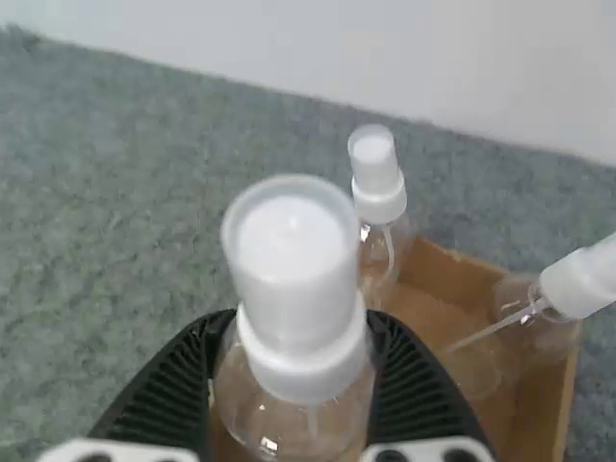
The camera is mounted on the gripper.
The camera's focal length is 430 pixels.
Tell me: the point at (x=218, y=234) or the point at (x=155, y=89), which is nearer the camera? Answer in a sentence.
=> The point at (x=218, y=234) is in front.
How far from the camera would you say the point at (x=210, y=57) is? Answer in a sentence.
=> That's 487mm.
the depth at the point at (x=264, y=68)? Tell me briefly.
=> 481mm, roughly.
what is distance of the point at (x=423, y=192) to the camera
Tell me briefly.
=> Roughly 412mm from the viewpoint.
